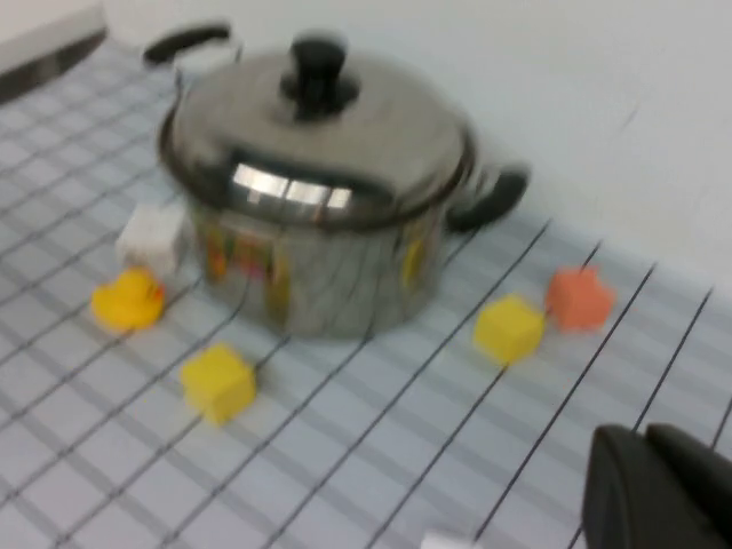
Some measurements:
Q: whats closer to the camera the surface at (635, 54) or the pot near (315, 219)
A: The pot near (315, 219)
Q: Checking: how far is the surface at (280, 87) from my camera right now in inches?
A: 18.8 inches
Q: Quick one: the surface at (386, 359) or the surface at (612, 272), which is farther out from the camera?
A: The surface at (612, 272)
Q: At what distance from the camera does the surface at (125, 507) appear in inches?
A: 17.0 inches
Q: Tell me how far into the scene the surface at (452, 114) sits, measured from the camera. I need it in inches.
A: 20.1 inches
